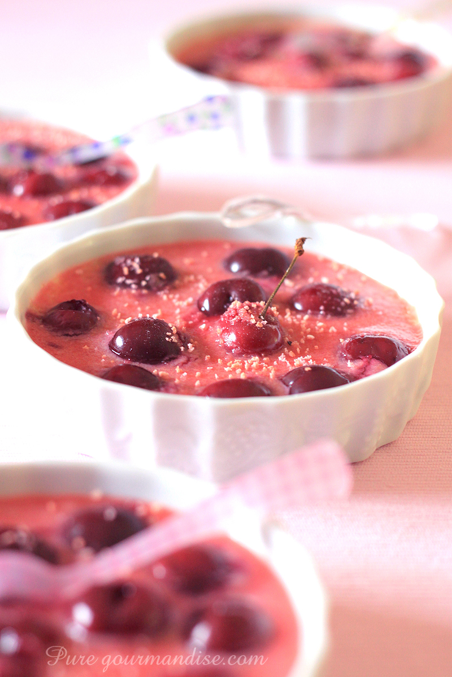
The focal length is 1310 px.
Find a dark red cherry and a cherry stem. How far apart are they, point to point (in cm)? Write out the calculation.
Dark red cherry: pixel (121, 609), depth ≈ 29.8 cm
Cherry stem: pixel (287, 272), depth ≈ 39.2 cm
Difference across the image ≈ 9.1 cm
Depth difference = 39.2 - 29.8 = 9.4 cm
Straight-line distance = sqrt(difference across the image^2 + depth difference^2) = sqrt(9.1^2 + 9.4^2) = 13.1 cm
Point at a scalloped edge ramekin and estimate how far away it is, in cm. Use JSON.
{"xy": [238, 419], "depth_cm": 35.3}
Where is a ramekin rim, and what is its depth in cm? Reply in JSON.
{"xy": [196, 397], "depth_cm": 35.4}
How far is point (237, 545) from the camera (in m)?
0.316
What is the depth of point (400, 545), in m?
0.356
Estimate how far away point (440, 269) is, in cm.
48.8
